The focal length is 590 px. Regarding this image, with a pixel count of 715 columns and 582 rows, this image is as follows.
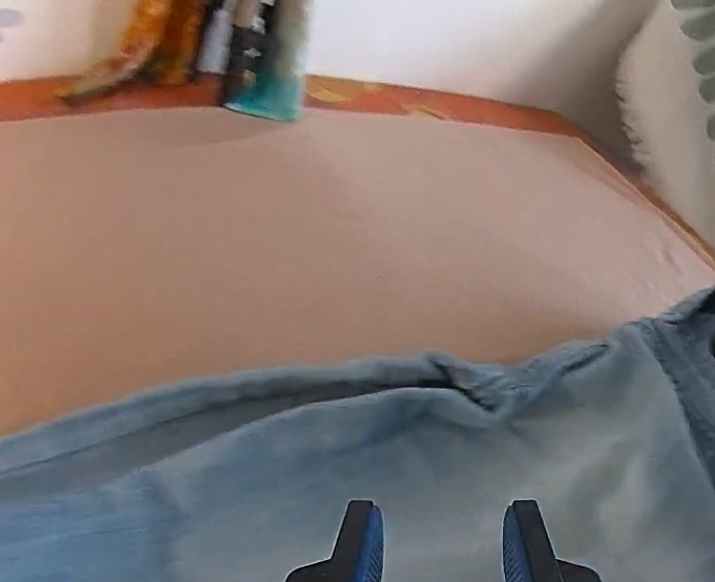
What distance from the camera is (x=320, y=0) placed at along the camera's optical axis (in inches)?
19.76

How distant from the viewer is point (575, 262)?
42.9 centimetres

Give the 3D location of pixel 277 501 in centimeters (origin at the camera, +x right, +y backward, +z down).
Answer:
(-3.1, -20.7, 7.6)

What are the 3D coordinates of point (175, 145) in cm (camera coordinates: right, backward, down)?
(-12.4, -37.8, -9.9)

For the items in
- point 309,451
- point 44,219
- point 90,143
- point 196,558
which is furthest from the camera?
point 90,143

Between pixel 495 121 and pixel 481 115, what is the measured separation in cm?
1.7

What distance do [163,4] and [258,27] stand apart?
0.078m

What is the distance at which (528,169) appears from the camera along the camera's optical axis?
0.540 m

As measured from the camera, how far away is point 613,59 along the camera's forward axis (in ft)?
2.410

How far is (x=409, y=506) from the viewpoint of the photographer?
0.728 ft

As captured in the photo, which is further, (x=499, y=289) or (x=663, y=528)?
(x=499, y=289)

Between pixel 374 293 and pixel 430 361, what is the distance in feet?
0.227

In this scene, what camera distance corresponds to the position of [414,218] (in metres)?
0.396

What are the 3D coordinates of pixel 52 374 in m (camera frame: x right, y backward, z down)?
(-0.130, -0.223, 0.030)

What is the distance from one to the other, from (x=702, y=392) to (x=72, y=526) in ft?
1.023

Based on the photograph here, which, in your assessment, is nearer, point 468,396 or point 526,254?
point 468,396

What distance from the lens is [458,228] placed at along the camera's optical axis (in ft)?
1.332

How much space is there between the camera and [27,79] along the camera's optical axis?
405mm

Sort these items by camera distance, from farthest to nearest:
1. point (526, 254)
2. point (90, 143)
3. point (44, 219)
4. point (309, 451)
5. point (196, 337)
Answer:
point (526, 254) > point (90, 143) > point (44, 219) > point (196, 337) > point (309, 451)

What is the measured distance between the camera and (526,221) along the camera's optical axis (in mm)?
454

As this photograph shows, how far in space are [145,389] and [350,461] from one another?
0.088 m

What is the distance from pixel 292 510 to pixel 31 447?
0.102 m
